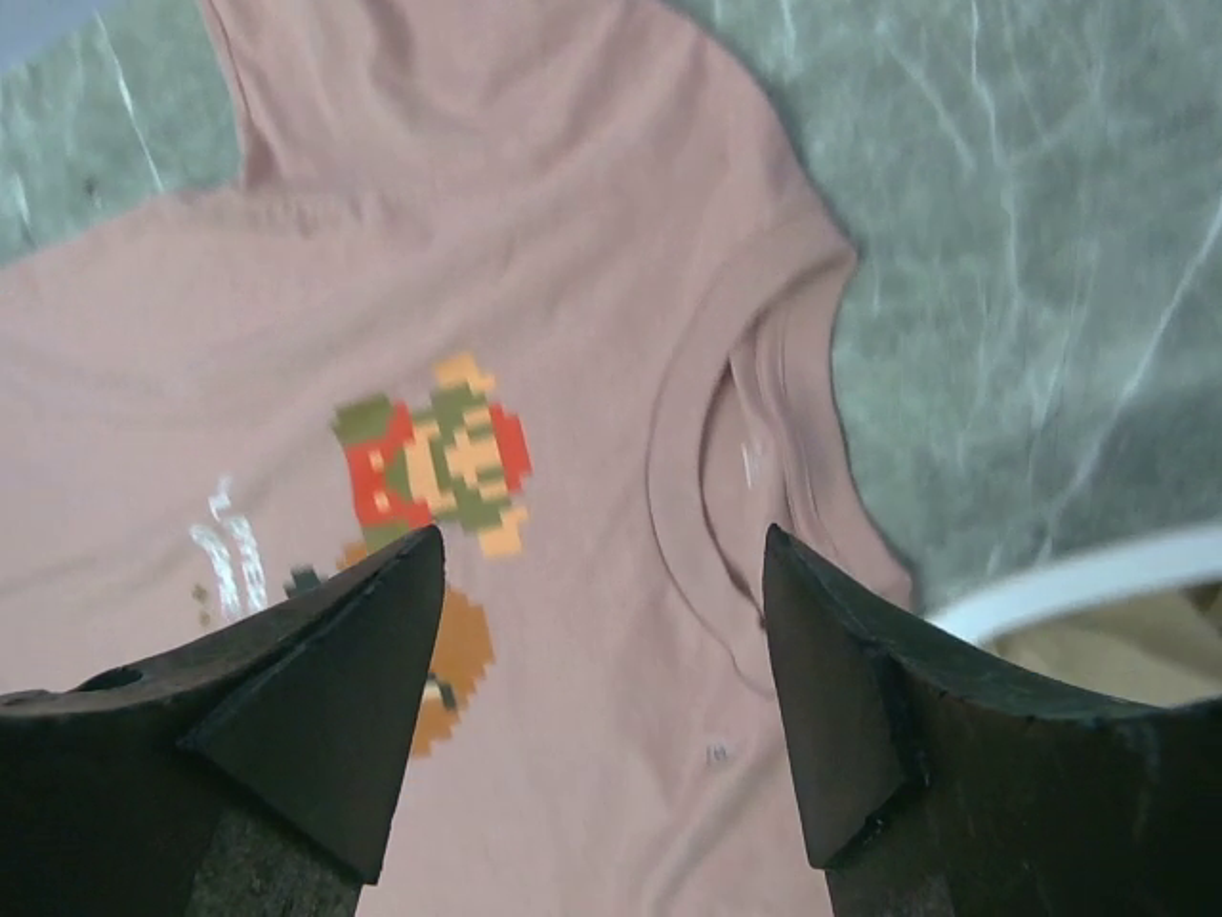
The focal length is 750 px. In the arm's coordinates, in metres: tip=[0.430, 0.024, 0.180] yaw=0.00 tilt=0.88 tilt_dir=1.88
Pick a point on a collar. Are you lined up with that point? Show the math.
Collar: at (716, 440)
Where the gripper would land if lowered vertically: (758, 479)
Offset right in the picture ≈ -0.018 m
Offset up in the picture ≈ 0.016 m
Picture right, in the arm's axes = (cos(yaw), sin(yaw)) = (cos(0.00), sin(0.00)) = (1.000, 0.000)
Picture up, in the arm's axes = (-sin(yaw), cos(yaw)) = (0.000, 1.000)
Move = offset right × picture right + offset up × picture up = -0.018 × (1.000, 0.000) + 0.016 × (0.000, 1.000) = (-0.018, 0.016) m
Goal = tip + move = (0.430, 0.024) + (-0.018, 0.016) = (0.412, 0.040) m
Length of the move = √((-0.018)² + 0.016²) = 0.024 m
Lined up (within 0.02 m)? 0.024 ≥ 0.02, so no
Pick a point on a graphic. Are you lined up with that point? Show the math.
Graphic: at (430, 459)
Where the gripper would land if lowered vertically: (758, 479)
Offset right in the picture ≈ -0.155 m
Offset up in the picture ≈ 0.005 m
Picture right, in the arm's axes = (cos(yaw), sin(yaw)) = (cos(0.00), sin(0.00)) = (1.000, 0.000)
Picture up, in the arm's axes = (-sin(yaw), cos(yaw)) = (0.000, 1.000)
Move = offset right × picture right + offset up × picture up = -0.155 × (1.000, 0.000) + 0.005 × (0.000, 1.000) = (-0.155, 0.005) m
Goal = tip + move = (0.430, 0.024) + (-0.155, 0.005) = (0.275, 0.029) m
Length of the move = √((-0.155)² + 0.005²) = 0.155 m
Lined up (within 0.02 m)? 0.155 ≥ 0.02, so no
